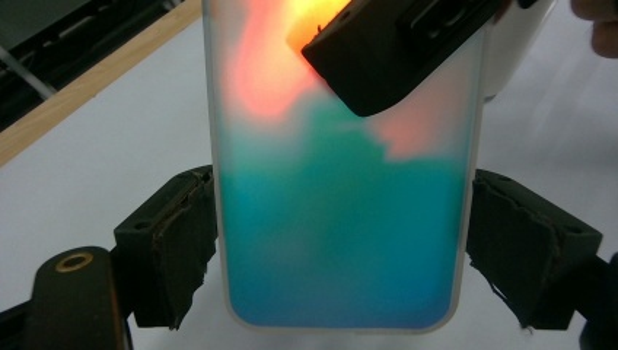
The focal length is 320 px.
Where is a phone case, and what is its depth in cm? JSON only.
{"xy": [343, 196], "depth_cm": 8.2}
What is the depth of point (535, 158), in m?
0.23
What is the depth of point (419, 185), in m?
0.08
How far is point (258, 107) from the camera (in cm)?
7.8
